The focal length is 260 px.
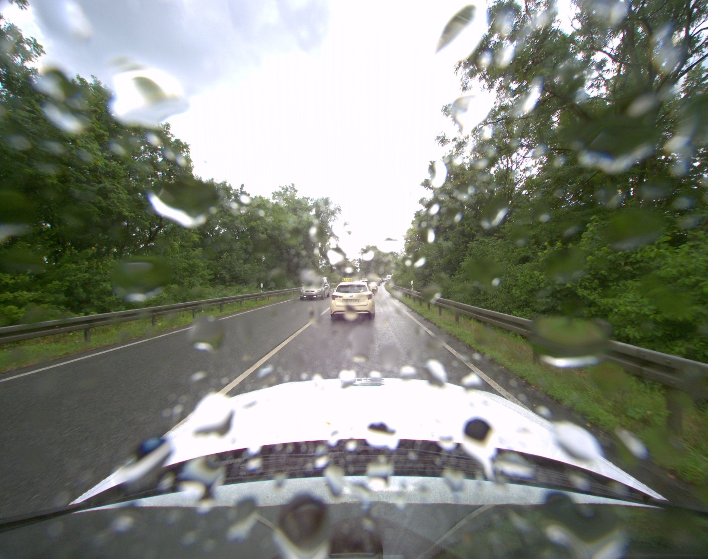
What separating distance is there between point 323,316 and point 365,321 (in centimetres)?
215

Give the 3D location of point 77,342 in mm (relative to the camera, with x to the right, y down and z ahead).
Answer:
(-7400, 1680, 6961)

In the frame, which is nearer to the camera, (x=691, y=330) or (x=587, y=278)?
(x=691, y=330)

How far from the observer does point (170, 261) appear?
15.0 metres

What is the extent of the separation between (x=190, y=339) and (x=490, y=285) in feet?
30.0

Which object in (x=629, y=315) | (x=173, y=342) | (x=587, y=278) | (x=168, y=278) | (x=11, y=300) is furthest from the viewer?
(x=168, y=278)

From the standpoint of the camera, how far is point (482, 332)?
21.7 ft

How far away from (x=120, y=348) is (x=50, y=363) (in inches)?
43.5

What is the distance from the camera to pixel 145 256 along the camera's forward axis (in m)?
12.6

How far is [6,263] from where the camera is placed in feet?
25.4

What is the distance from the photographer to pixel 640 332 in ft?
13.7

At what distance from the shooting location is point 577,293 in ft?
18.2

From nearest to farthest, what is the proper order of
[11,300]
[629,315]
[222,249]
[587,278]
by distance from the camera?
[629,315] < [587,278] < [11,300] < [222,249]

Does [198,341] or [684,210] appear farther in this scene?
[684,210]

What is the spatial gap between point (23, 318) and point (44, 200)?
483cm

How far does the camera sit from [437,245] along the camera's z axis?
18495mm

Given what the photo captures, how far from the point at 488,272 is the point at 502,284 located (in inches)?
37.8

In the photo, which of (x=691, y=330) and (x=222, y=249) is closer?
(x=691, y=330)

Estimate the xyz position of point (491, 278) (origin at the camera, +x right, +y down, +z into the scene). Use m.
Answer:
(5.04, 0.01, 10.09)

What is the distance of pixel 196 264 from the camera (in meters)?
17.6

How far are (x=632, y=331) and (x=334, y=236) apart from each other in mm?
66521

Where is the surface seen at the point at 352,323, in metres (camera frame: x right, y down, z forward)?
(-0.22, 1.57, 9.18)

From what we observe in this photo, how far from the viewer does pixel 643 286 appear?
178 inches
